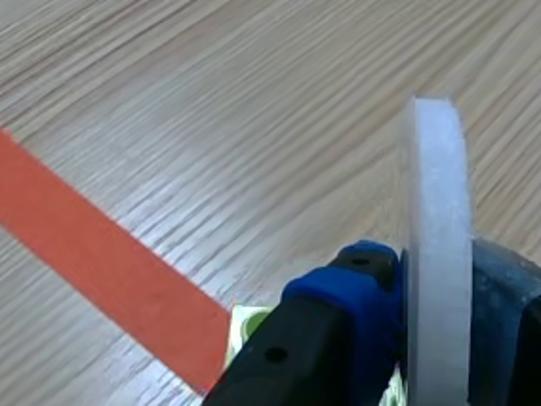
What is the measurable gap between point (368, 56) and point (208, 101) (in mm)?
50

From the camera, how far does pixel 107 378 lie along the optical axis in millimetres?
164

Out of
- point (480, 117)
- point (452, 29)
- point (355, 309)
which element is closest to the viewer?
point (355, 309)

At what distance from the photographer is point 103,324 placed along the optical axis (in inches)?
6.77

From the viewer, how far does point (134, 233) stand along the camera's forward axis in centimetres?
18.7

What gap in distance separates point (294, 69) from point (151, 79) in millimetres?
40

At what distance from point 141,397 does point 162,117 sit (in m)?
0.081

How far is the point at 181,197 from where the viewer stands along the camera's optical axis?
0.193 metres

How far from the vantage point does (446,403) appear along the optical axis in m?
0.114

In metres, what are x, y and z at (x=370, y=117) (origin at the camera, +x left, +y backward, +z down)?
(-0.028, -0.208, -0.024)

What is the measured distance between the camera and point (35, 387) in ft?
0.536

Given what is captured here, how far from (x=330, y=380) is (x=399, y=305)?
0.026m

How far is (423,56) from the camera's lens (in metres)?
0.223

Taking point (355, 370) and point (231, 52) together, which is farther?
point (231, 52)

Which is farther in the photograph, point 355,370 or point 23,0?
point 23,0

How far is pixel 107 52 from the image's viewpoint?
0.740 ft

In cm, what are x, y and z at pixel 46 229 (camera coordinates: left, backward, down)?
(5.3, -18.8, 0.7)

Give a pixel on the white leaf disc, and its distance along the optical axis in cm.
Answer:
[433, 279], 11.4 cm
